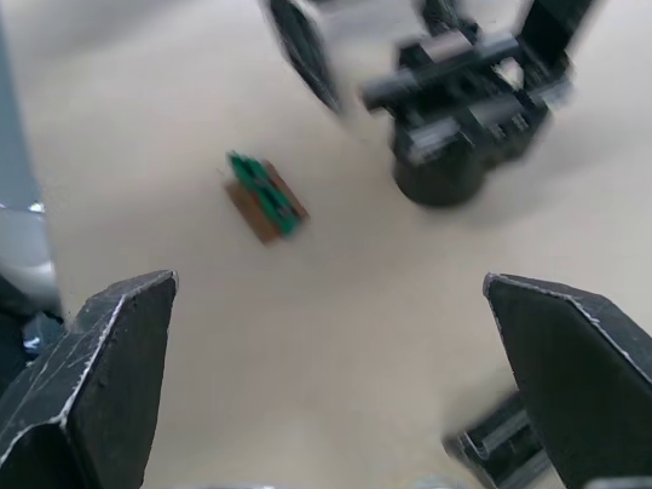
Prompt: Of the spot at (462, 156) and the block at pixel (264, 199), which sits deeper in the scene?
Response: block at pixel (264, 199)

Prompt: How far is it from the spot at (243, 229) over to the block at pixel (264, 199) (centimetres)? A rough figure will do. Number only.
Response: 2

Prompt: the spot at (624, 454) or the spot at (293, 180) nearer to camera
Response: spot at (624, 454)

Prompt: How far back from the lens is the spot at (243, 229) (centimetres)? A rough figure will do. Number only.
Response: 23

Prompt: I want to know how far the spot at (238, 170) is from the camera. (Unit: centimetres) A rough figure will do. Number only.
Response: 24

